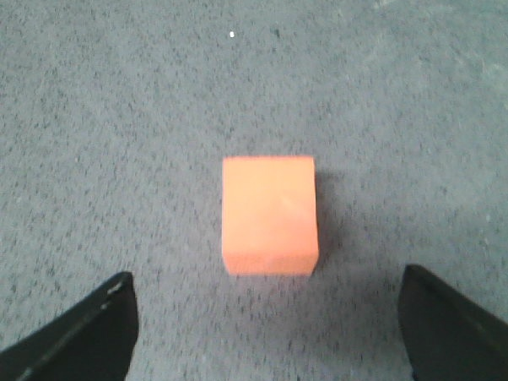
Fingertips to the orange cube @ (268, 236), what's the distance, in cm? 13.3 centimetres away.
